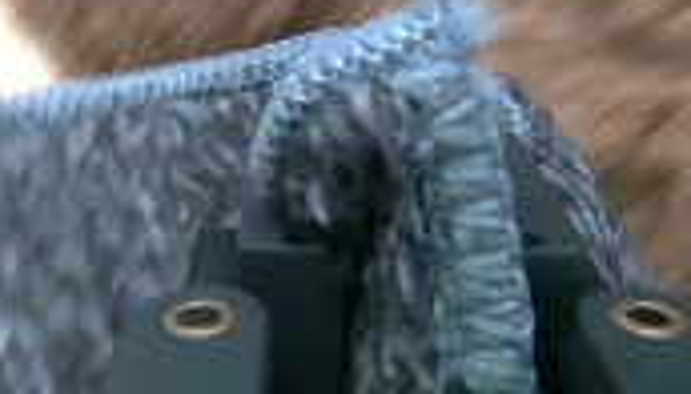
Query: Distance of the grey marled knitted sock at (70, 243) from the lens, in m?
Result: 0.11 m
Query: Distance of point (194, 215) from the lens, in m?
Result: 0.12 m
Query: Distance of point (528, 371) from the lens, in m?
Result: 0.08 m
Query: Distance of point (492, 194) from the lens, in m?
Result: 0.08 m
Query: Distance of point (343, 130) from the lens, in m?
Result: 0.09 m
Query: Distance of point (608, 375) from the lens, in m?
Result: 0.07 m
